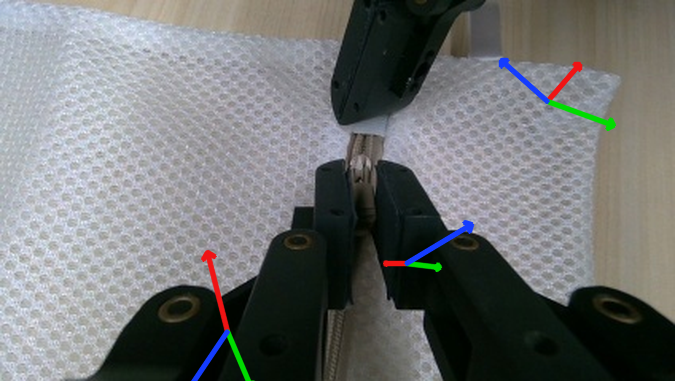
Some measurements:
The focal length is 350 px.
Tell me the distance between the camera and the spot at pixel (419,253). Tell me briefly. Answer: The depth of the spot at pixel (419,253) is 73 millimetres.
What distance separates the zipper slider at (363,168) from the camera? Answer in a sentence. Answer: Measured from the camera, the zipper slider at (363,168) is 107 millimetres away.
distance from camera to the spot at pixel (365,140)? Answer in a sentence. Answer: The spot at pixel (365,140) lies at roughly 122 millimetres from the camera.
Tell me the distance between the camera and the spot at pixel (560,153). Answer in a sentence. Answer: Seen from the camera, the spot at pixel (560,153) lies at a depth of 123 millimetres.
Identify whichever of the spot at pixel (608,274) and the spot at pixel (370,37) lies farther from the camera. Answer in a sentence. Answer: Between the spot at pixel (370,37) and the spot at pixel (608,274), the one that lies farther from the camera is the spot at pixel (608,274).
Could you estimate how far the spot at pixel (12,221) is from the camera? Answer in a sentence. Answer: Measured from the camera, the spot at pixel (12,221) is 113 millimetres away.
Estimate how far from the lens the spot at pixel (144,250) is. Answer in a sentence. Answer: The spot at pixel (144,250) has a depth from the camera of 111 millimetres.
